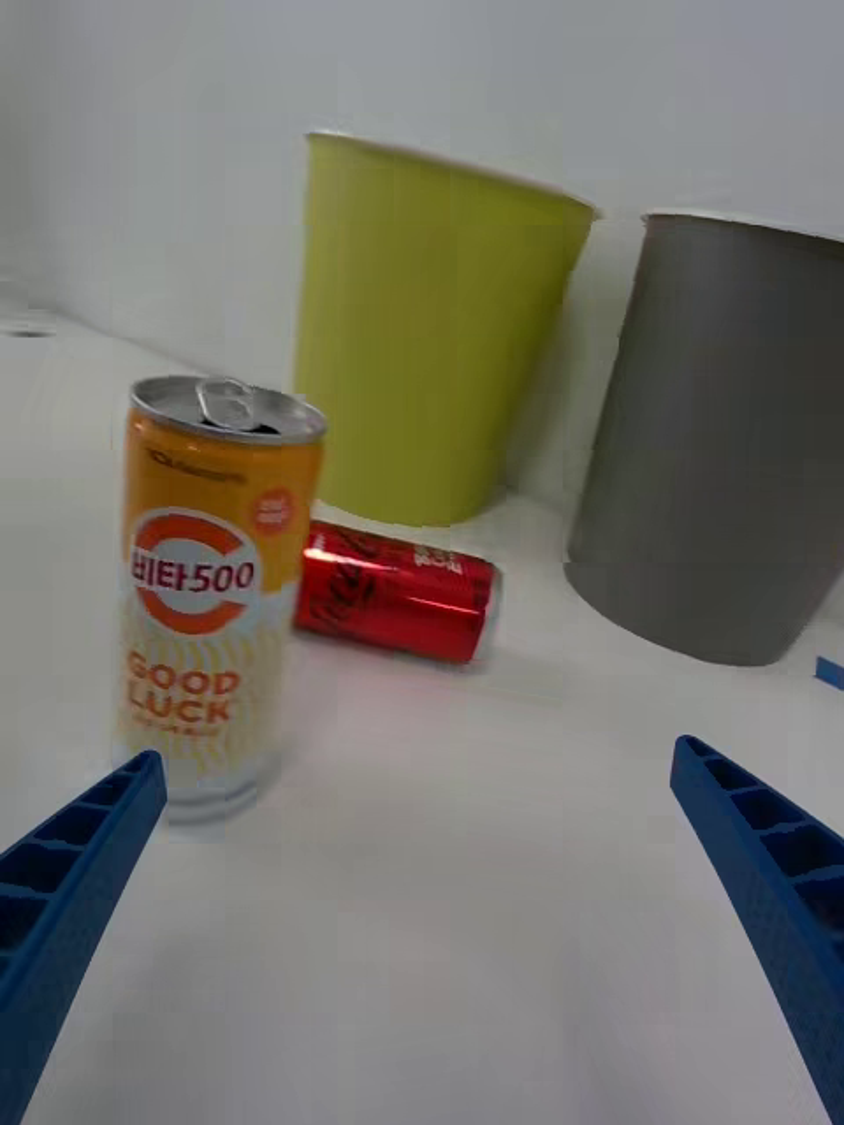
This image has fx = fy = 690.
Input: Longest side of the orange-and-white can seen at [215, 600] — how long?
Output: approx. 13.8 centimetres
Input: Give me the range from the camera to the orange-and-white can seen at [215, 600].
Output: approx. 18.3 centimetres
Input: For a two-finger grasp, how wide is the orange-and-white can seen at [215, 600]?
Output: approx. 4.7 centimetres
Input: In terms of distance to the camera, which is greater: the gray bin seen at [721, 440] or the light green bin seen at [431, 334]?
Output: the light green bin
Input: Calculate the distance from the light green bin seen at [431, 334] to the gray bin seen at [721, 440].
Output: approx. 18.2 centimetres
